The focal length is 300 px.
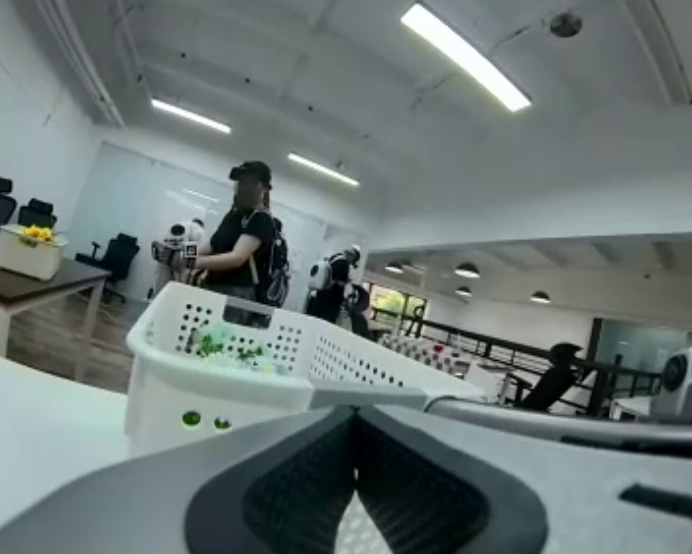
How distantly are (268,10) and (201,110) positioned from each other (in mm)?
2557

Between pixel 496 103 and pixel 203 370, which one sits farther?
pixel 496 103

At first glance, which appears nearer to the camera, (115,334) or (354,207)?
(115,334)

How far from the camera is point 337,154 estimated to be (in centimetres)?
527.5

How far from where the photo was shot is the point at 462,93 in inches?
121.11

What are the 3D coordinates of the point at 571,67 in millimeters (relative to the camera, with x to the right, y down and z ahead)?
(2165, -2015, 2040)

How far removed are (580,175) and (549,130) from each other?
0.814 meters

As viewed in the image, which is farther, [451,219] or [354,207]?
[354,207]

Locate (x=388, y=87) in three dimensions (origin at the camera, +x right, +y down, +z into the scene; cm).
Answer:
(53.9, -247.4, 341.6)

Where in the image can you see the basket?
(246, 360)

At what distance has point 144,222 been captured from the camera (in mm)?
4379

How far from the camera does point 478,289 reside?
572.2 centimetres

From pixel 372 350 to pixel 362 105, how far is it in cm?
443.5

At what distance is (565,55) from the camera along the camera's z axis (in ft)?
6.383

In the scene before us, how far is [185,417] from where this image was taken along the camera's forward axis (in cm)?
12.9

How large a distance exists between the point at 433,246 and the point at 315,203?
2.442 metres

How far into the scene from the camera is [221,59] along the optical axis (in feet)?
11.526

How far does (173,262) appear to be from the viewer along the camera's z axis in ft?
4.014
